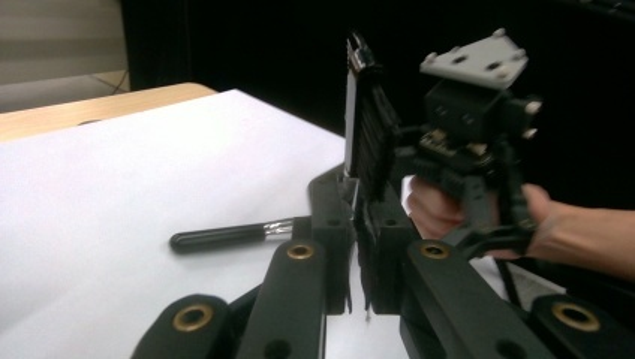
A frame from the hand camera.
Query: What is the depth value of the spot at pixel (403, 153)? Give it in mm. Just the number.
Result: 237
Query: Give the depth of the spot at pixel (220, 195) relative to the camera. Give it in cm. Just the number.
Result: 34.5
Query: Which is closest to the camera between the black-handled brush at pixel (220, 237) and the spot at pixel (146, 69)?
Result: black-handled brush at pixel (220, 237)
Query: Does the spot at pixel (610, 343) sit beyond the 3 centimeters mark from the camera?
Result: yep
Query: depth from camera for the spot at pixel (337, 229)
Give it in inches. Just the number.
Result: 3.1
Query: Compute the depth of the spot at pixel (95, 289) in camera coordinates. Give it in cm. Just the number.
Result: 22.3
